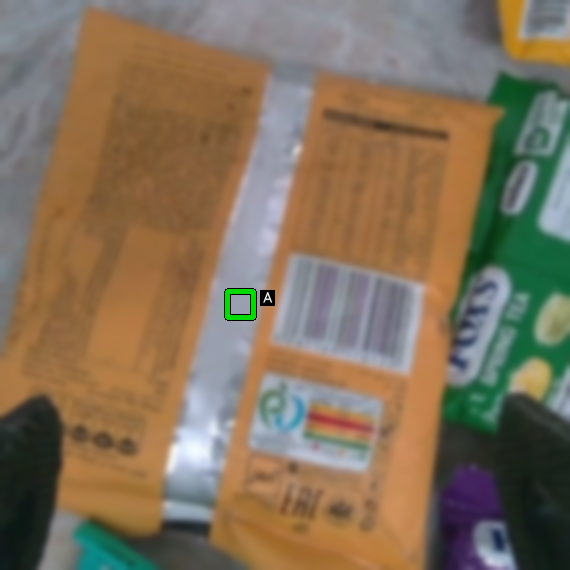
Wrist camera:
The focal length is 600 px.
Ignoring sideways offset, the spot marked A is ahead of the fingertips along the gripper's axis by 8.6 cm.
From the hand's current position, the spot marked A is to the left.
